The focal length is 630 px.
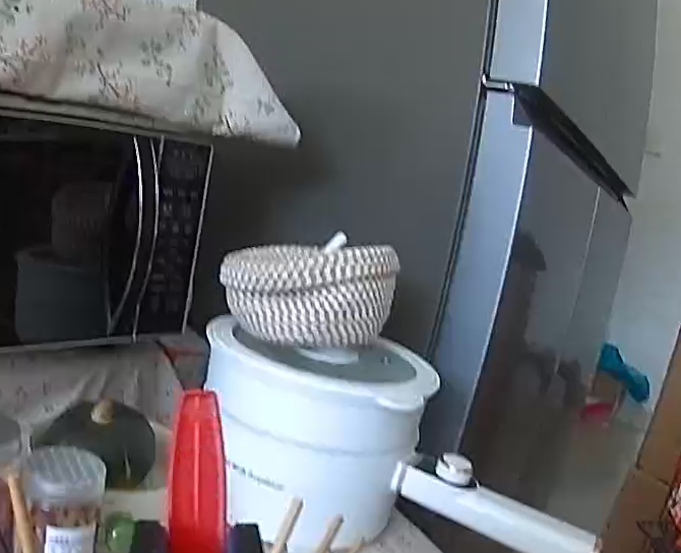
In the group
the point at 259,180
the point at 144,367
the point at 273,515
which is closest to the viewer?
the point at 273,515

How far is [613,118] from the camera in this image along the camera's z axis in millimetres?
1011

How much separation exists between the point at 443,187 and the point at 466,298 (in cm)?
13.4

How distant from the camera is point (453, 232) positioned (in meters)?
0.740

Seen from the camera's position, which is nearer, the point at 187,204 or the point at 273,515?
the point at 273,515

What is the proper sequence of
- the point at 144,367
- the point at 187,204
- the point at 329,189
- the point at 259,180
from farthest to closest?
1. the point at 259,180
2. the point at 329,189
3. the point at 144,367
4. the point at 187,204

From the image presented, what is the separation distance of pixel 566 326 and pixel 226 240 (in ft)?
1.921

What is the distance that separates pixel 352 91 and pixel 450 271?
27.5cm

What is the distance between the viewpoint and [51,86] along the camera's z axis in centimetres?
52.7

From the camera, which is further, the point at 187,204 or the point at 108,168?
the point at 187,204

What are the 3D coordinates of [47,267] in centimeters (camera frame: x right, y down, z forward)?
(-29.3, -1.5, 58.4)

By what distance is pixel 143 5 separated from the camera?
58.2 cm

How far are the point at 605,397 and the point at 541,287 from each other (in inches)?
76.93

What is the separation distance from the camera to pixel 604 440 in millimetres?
2380

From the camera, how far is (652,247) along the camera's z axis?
2.683 metres

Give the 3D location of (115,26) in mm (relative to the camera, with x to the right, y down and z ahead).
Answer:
(-206, -255, 558)

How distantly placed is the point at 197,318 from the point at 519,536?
1.918 ft

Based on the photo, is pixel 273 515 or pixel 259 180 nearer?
pixel 273 515

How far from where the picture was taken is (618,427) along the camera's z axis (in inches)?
99.96

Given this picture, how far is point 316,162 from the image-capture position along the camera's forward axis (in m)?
0.855

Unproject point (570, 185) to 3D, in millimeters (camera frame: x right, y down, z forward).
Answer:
(336, -139, 859)

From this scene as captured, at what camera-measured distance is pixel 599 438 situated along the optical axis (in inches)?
93.76

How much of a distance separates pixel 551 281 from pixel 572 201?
123 millimetres
